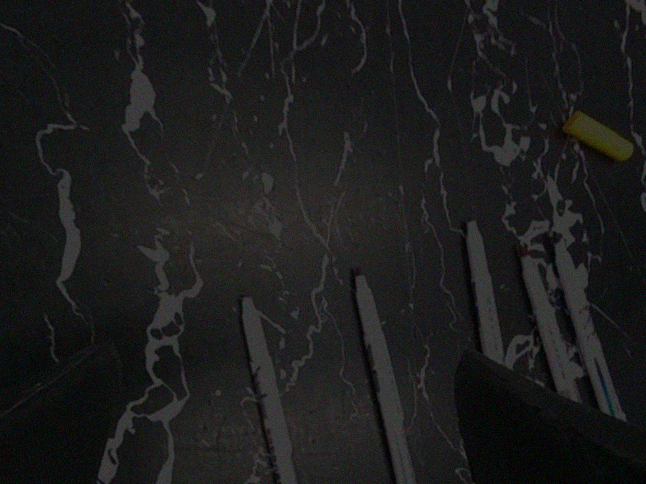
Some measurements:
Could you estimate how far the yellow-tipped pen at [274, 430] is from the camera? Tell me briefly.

About 254 millimeters.

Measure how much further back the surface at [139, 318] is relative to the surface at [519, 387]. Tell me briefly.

By about 137 millimeters.

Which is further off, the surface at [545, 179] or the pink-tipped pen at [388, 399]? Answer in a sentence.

The farther one is the surface at [545, 179].

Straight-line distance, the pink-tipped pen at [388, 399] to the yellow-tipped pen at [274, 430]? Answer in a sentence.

That's roughly 57 millimeters.

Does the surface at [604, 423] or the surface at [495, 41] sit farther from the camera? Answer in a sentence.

The surface at [495, 41] is further away.

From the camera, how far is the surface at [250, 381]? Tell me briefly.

Depth: 262 millimeters.

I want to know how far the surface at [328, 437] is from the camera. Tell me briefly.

About 271 millimeters from the camera.

